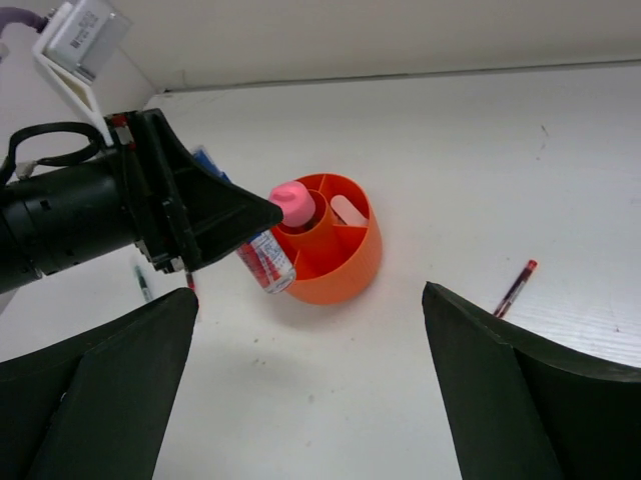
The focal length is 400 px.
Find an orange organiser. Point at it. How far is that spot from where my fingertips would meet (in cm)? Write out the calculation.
Where the fingertips would meet: pixel (308, 294), depth ≈ 14.9 cm
Orange organiser: pixel (335, 257), depth ≈ 46.6 cm
Ahead = object depth - fingertip depth = 46.6 - 14.9 = 31.7 cm
Right of the fingertips ≈ 2.0 cm
Down from the fingertips ≈ -0.2 cm
Total distance = √(ahead² + right² + down²) = √(31.7² + 2.0² + (-0.2)²) = 31.8 cm
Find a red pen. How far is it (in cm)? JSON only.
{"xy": [531, 267], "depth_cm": 43.9}
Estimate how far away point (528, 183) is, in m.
0.50
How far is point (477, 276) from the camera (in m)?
0.46
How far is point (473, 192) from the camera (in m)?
0.52
